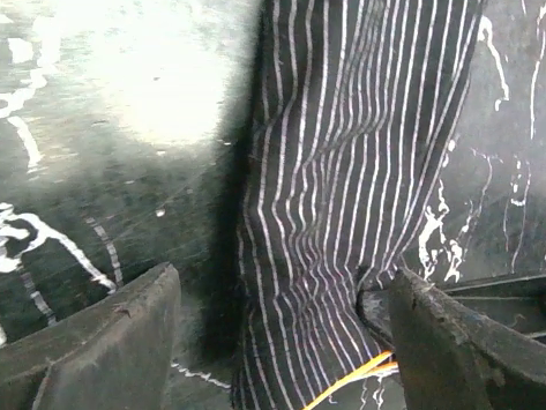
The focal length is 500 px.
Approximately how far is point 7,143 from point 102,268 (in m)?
0.042

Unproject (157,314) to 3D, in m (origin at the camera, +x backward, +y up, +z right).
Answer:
(-0.126, -0.028, -0.029)

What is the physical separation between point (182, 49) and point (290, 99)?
0.035 meters

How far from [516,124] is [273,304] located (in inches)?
6.47

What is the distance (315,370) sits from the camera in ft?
0.570

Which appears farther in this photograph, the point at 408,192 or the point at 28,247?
the point at 408,192

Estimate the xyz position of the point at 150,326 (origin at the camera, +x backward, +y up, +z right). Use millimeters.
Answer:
(-120, -29, -29)

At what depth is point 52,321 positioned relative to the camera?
0.136m

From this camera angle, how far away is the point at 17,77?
0.373 ft

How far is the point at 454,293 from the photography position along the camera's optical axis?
0.193 meters

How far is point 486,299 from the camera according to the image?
0.190m

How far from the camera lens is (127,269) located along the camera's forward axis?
0.474ft

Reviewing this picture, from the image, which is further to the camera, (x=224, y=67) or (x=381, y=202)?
(x=381, y=202)

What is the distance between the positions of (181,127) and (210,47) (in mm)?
23

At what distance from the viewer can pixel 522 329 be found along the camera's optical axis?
0.180m

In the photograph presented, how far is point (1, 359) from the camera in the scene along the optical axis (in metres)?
0.079

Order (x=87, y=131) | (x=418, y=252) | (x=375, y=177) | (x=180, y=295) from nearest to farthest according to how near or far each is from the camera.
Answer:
(x=87, y=131) < (x=180, y=295) < (x=375, y=177) < (x=418, y=252)

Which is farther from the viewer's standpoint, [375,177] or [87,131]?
[375,177]

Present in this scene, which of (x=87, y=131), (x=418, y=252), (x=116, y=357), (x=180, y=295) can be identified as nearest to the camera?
(x=116, y=357)

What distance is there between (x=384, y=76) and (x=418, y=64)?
16mm

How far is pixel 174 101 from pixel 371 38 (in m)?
0.071

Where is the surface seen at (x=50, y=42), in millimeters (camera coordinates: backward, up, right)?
(-115, 37, -50)

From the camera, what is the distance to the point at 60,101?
0.120 metres
